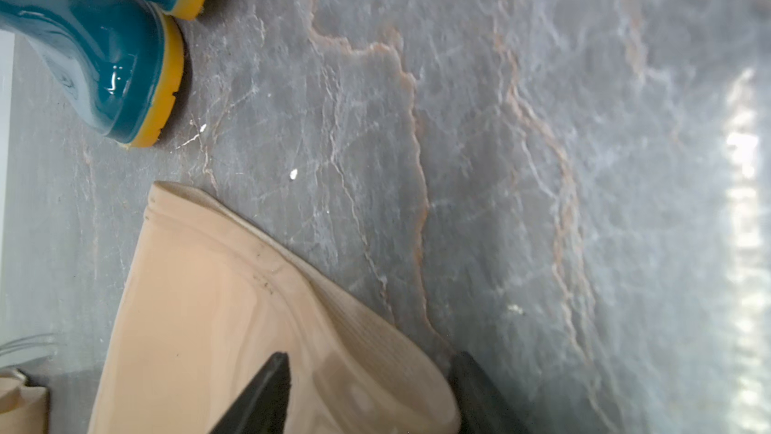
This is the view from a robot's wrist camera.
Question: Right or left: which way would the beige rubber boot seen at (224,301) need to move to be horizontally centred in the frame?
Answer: right

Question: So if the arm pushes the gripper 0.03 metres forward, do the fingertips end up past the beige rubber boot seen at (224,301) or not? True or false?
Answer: false

